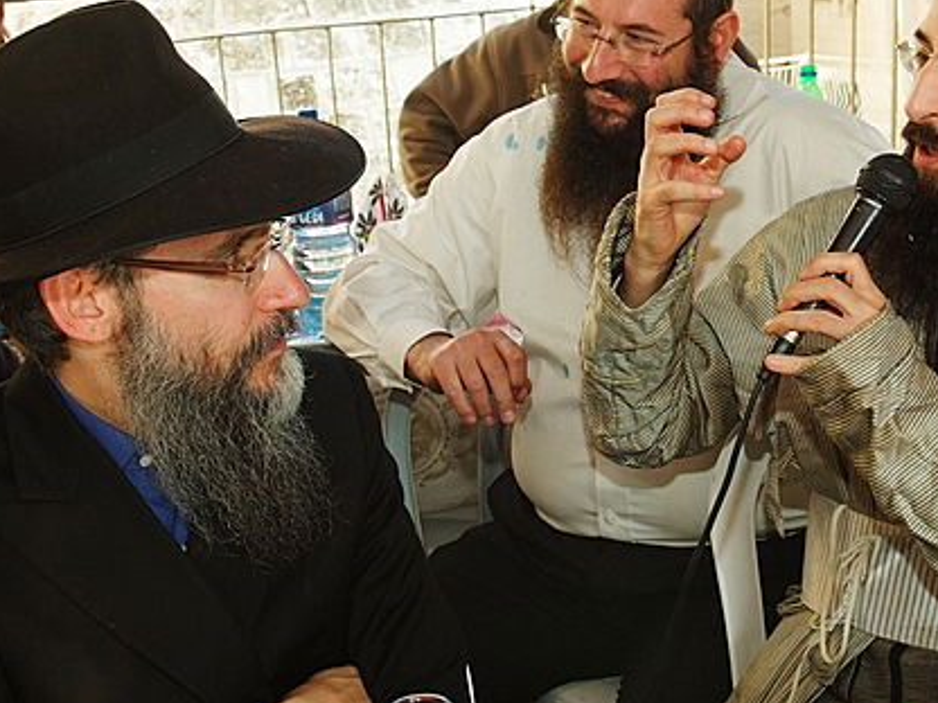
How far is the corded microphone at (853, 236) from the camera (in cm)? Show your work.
Edge pixels: (893, 152), (791, 353)
Physical size across the view ≈ 19.1 cm
Apparent size = √((893 - 791)² + (353 - 152)²) = 225 px
Focal length ≈ 1650 px
Distance = focal length × physical size / apparent size = 1650 × 19.1 / 225 = 140.1 cm
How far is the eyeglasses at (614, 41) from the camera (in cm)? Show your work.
Edge pixels: (555, 28), (687, 44)
Physical size across the view ≈ 14.3 cm
Apparent size = √((687 - 555)² + (44 - 28)²) = 133 px
Distance = focal length × physical size / apparent size = 1650 × 14.3 / 133 = 177.4 cm
